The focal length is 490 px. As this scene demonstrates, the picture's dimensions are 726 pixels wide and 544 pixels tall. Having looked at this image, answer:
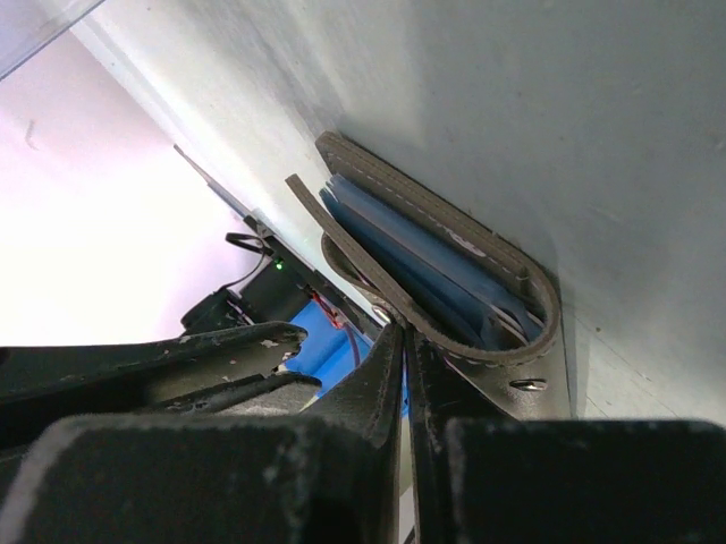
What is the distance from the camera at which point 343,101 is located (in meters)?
0.09

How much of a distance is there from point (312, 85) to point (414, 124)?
3.3 cm

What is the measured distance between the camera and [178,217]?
2.536 ft

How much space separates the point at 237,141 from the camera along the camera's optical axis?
0.754ft

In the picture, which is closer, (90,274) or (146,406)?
(146,406)

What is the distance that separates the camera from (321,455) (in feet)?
0.11

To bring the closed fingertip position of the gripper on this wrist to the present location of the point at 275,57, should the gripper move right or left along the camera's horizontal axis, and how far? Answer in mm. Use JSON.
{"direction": "left", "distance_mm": 31}

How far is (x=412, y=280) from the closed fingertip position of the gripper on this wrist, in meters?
0.04

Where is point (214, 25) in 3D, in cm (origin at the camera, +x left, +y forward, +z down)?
(3.6, 12.2, -6.0)

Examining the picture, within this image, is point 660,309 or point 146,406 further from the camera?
point 146,406

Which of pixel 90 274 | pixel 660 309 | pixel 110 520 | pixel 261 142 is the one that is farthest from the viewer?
pixel 90 274

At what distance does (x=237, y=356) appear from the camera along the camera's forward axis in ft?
0.46

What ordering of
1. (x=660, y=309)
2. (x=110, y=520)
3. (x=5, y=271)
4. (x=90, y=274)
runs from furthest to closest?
1. (x=90, y=274)
2. (x=5, y=271)
3. (x=660, y=309)
4. (x=110, y=520)

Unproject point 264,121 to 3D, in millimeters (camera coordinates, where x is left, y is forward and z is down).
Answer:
(31, 158, -48)

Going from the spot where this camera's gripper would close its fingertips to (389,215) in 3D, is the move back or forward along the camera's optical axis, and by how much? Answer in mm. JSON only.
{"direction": "back", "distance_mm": 49}

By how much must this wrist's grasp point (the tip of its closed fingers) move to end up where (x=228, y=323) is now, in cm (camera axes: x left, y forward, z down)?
(14.6, 34.9, 3.4)

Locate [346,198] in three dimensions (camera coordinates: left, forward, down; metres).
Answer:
(0.003, 0.109, -0.016)

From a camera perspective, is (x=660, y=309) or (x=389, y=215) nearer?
(x=660, y=309)

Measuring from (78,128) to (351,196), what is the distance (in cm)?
64.9

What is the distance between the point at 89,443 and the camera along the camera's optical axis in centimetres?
3.6

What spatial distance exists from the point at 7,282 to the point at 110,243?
0.13 meters

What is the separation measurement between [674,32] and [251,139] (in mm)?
182

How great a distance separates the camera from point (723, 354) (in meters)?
0.05

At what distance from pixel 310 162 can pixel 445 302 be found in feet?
0.23

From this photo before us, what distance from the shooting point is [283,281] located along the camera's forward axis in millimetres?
520

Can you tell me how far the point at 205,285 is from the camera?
86.5cm

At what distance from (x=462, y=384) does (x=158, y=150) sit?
0.71 metres
